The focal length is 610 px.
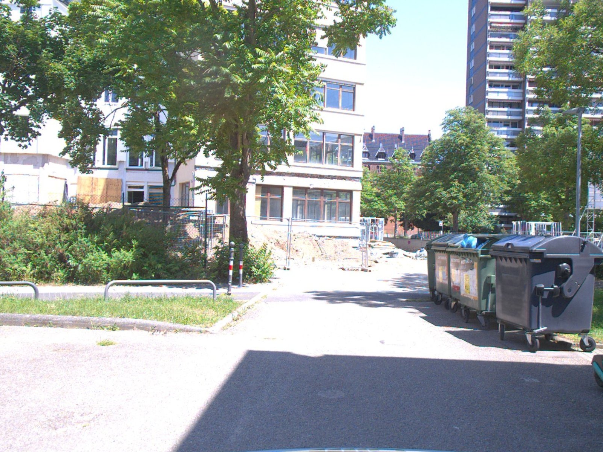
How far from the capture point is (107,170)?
4844 centimetres

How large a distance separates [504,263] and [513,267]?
27 centimetres

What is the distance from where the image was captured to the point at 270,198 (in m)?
44.9

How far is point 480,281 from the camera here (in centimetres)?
939

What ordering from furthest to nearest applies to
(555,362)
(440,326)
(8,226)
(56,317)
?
(8,226) > (440,326) > (56,317) > (555,362)

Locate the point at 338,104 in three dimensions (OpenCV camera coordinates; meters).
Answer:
(2.90, -8.95, 46.91)

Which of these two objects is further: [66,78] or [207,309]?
[66,78]

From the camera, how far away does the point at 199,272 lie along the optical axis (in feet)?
50.5

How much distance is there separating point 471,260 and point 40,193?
4164 cm

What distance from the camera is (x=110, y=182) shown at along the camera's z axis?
48.3 metres

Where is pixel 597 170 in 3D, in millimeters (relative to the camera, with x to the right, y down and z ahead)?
(9221, -1665, 18634)

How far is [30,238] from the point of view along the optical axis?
1434 centimetres

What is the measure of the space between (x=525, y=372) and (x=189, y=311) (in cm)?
571

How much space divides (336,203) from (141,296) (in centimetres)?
3451

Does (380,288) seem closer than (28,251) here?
No

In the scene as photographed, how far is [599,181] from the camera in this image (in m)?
20.4

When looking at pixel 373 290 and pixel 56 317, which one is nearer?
pixel 56 317

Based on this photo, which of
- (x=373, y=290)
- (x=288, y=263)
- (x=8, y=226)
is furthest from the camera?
(x=288, y=263)

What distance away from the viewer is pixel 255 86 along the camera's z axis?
584 inches

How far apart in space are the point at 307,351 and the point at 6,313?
15.0ft

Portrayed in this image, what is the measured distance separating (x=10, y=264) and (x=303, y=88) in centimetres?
791

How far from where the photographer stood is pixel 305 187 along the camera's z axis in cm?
4601

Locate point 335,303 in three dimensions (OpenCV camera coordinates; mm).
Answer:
(747, 1612, 13259)
